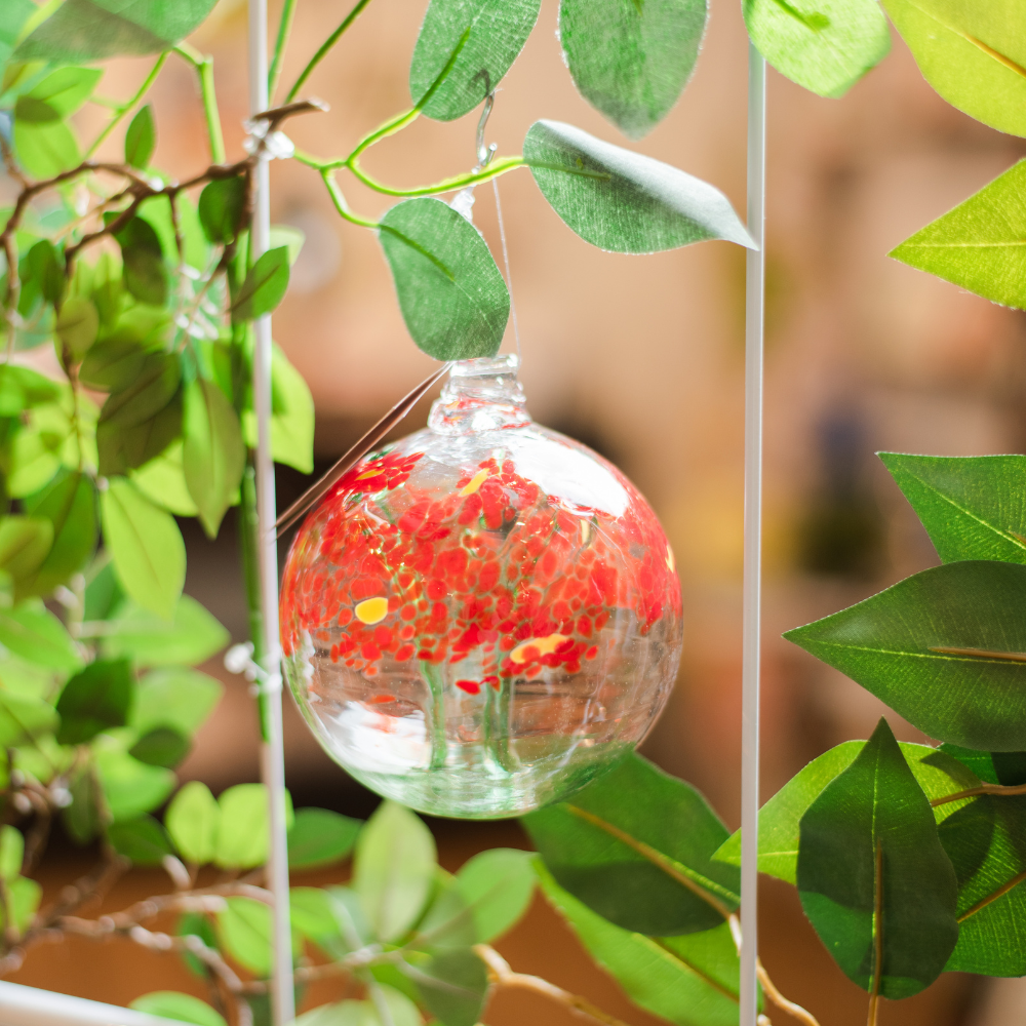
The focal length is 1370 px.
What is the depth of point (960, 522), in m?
0.355
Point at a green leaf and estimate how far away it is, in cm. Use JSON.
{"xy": [879, 873], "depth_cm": 34.7}
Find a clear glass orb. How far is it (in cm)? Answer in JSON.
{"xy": [482, 610], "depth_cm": 32.4}
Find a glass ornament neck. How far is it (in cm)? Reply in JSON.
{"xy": [480, 397], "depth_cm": 35.9}
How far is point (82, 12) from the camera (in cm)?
33.9
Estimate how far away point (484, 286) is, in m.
0.340
